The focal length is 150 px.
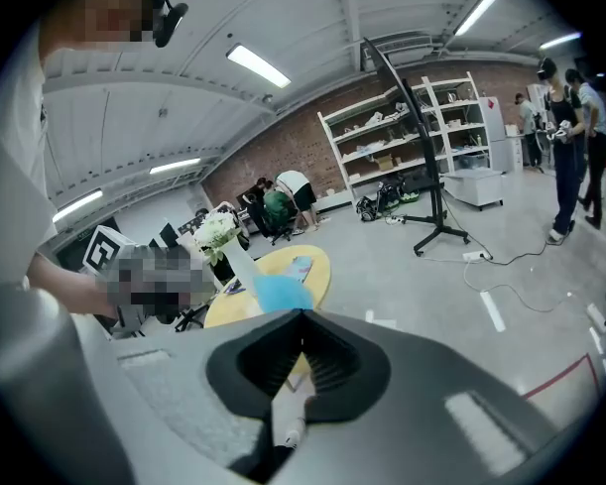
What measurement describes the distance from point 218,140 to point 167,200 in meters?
2.480

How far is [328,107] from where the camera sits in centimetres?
247.4

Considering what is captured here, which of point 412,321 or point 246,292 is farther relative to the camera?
point 412,321

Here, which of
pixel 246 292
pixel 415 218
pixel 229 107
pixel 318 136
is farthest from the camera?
pixel 318 136

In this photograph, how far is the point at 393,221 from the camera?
1.914m

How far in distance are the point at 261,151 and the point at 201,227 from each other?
3851mm

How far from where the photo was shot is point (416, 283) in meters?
1.029

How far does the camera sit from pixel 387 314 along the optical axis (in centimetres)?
94.5

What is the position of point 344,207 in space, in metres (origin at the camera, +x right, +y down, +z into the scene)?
(0.986, -0.817, 3.422)

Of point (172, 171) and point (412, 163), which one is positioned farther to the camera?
point (172, 171)

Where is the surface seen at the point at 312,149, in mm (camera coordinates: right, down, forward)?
(229, -2117, 3065)

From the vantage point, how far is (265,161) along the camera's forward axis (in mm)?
3522

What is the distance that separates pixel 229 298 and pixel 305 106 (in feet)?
12.424

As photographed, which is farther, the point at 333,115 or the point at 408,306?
the point at 333,115

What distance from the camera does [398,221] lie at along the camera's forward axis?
6.129 feet

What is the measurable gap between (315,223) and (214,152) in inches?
138.31

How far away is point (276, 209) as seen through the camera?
2.884 metres

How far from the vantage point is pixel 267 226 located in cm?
299.5

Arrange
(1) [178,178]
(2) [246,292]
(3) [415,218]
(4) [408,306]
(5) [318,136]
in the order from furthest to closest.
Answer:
(1) [178,178] → (5) [318,136] → (3) [415,218] → (4) [408,306] → (2) [246,292]

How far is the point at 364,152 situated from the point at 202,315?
12.208ft

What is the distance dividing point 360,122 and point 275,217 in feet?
8.590

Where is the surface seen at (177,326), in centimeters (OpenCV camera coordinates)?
(-182.2, 124.6, 164.7)

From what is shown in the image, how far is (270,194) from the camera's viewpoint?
2894mm
